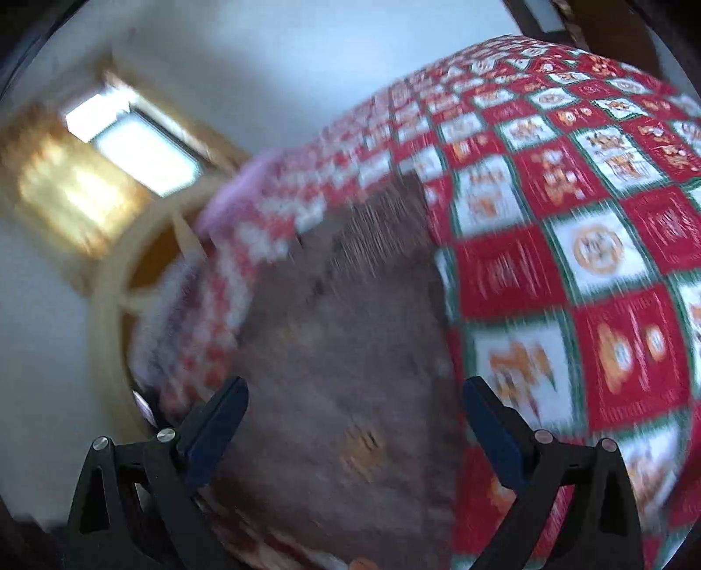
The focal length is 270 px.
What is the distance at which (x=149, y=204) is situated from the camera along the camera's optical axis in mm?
1154

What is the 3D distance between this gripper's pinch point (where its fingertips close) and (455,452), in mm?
118

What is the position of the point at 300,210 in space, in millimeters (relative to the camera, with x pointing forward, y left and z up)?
(689, 142, 248)

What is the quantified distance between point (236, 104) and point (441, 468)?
233.7 cm

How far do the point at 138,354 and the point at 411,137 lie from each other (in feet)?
3.597

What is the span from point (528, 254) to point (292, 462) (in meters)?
0.340

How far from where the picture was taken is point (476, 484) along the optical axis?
0.150 m

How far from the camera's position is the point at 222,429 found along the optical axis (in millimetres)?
82

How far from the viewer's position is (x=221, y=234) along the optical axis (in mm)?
1315

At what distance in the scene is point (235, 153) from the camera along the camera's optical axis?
1.642 metres

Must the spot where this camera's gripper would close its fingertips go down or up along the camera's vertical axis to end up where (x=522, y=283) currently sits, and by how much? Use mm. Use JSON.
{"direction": "up", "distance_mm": 53}

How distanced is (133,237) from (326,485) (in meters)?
1.517

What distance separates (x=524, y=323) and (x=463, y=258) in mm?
101

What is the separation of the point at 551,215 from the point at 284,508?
444 millimetres

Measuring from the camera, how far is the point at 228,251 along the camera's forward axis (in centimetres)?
105.1

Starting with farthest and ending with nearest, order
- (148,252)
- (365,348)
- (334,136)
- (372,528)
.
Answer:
(148,252)
(334,136)
(365,348)
(372,528)

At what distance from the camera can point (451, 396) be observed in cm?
19.7

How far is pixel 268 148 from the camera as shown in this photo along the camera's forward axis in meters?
1.821

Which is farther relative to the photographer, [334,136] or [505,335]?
[334,136]

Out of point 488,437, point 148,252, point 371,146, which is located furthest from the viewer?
point 148,252

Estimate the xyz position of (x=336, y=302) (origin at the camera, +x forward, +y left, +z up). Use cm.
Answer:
(36.5, 2.3, 0.0)

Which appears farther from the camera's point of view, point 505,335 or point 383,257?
point 383,257

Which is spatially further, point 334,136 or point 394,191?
point 334,136

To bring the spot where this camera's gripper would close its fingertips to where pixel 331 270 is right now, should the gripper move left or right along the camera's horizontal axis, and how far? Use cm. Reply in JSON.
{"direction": "left", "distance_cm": 3.4}

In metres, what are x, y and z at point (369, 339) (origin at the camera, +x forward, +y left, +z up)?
(0.289, -0.018, -0.041)

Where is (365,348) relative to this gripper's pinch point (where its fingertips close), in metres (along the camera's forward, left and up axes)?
(0.158, -0.012, -0.013)

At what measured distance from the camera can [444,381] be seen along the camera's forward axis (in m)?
0.208
